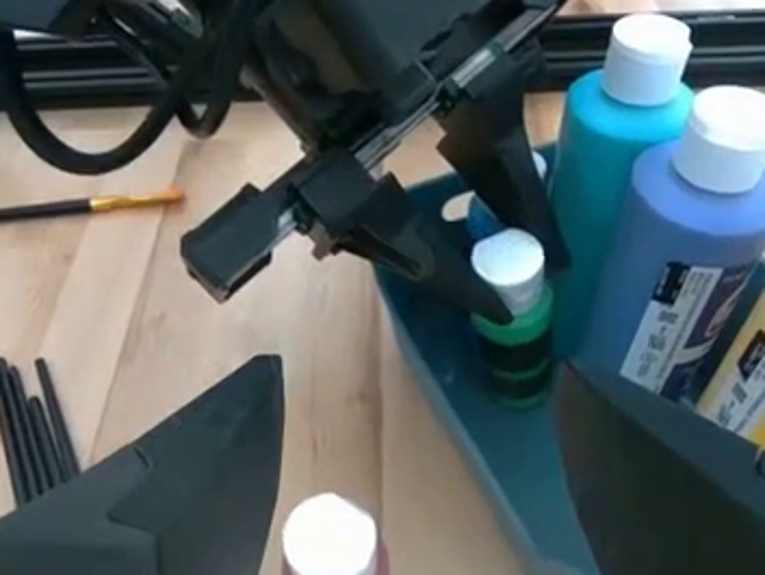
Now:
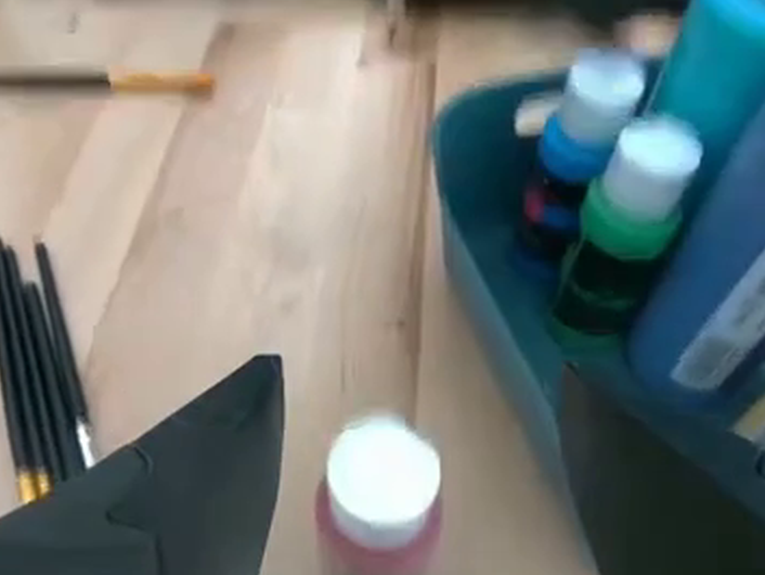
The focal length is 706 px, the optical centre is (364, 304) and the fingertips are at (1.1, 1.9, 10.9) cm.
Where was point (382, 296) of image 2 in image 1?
[344, 371]
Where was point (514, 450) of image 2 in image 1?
[469, 506]
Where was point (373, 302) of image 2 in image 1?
[336, 377]
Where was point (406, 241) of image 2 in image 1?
[363, 322]
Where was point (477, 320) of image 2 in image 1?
[425, 389]
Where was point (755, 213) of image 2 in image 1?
[633, 282]
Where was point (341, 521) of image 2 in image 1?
out of view
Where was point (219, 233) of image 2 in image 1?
[198, 332]
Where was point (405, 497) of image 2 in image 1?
[349, 559]
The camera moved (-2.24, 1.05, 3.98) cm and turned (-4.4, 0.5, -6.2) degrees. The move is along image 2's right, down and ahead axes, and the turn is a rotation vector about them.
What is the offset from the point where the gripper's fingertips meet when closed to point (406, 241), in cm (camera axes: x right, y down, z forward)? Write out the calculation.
Match in image 1: (363, 322)
Lens distortion: small
With the camera's turn undone = (363, 322) rotated by (4.4, -0.5, 6.2) degrees = (358, 267)
Parallax in x = 358 - 406 = -48 px
Pixels from centre = 358 - 364 = -6 px
Depth = (focal length * move right - pixels from centre * move ahead) / parallax = (706 * (-2.24) - (-6) * 3.98) / (-48) = (-1581.44 - (-23.88)) / (-48) = -1557.56 / (-48) = 32.4 cm
Right of the camera = (x - centre x) * depth / focal length = (406 - 364) * 32.4 / 706 = 1.9 cm
Down from the camera = (y - centre y) * depth / focal length = (241 - 304) * 32.4 / 706 = -2.9 cm
Offset = (right, down, depth) - fingertips = (1.9, -2.9, 32.4) - (1.1, 1.9, 10.9) = (0.8, -4.8, 21.5) cm
Between the fingers? no
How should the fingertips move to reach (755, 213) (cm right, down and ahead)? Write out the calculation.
Match in image 1: (633, 282)
Lens distortion: small
With the camera's turn undone = (633, 282) rotated by (4.4, -0.5, 6.2) degrees = (631, 257)
Parallax in x = 631 - 755 = -124 px
Pixels from centre = 631 - 364 = 267 px
Depth = (focal length * move right - pixels from centre * move ahead) / parallax = (706 * (-2.24) - 267 * 3.98) / (-124) = (-1581.44 - 1062.66) / (-124) = -2644.1 / (-124) = 21.3 cm
Right of the camera = (x - centre x) * depth / focal length = (755 - 364) * 21.3 / 706 = 11.8 cm
Down from the camera = (y - centre y) * depth / focal length = (213 - 304) * 21.3 / 706 = -2.7 cm
Offset = (right, down, depth) - fingertips = (11.8, -2.7, 21.3) - (1.1, 1.9, 10.9) = (10.7, -4.6, 10.4) cm
Between the fingers? no
